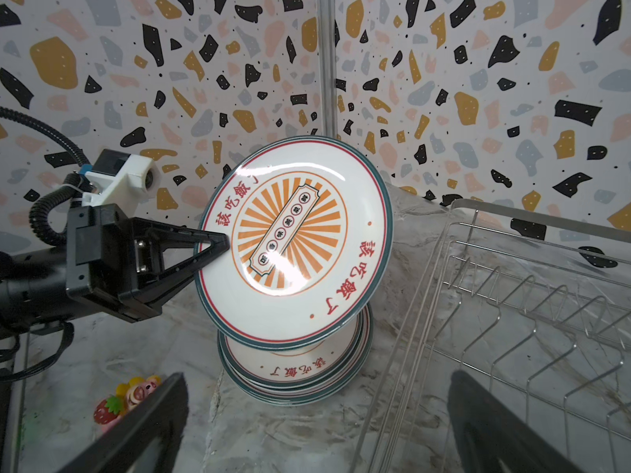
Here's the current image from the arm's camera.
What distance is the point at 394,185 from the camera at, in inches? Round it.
28 inches
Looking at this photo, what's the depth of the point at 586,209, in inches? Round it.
17 inches
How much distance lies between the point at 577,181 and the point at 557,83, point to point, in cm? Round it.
15 centimeters
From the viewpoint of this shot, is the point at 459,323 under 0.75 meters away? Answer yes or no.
Yes
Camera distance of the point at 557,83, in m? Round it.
0.39 meters
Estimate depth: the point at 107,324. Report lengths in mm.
399 millimeters
